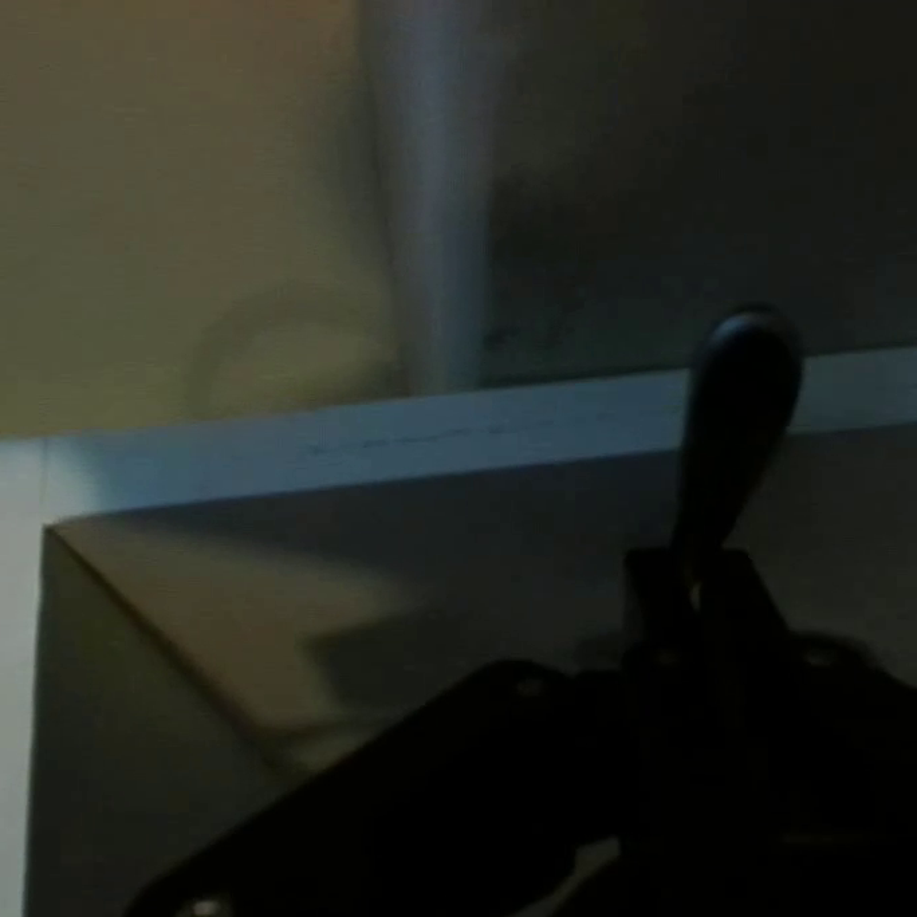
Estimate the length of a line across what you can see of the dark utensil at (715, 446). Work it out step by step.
True size ≈ 1.1 cm
Edge pixels: (683, 440), (771, 458)
Apparent size = √((771 − 683)² + (458 − 440)²) = 90 px
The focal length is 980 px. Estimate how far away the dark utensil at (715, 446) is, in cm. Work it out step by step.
Depth = focal length × true size / apparent size = 980 × 1.1 / 90 = 12.0 cm
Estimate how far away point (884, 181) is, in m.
0.12
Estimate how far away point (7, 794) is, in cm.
11.7
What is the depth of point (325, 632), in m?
0.19
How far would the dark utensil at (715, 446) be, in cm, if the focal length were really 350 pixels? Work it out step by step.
Depth = focal length × true size / apparent size = 350 × 1.1 / 90 = 4.3 cm
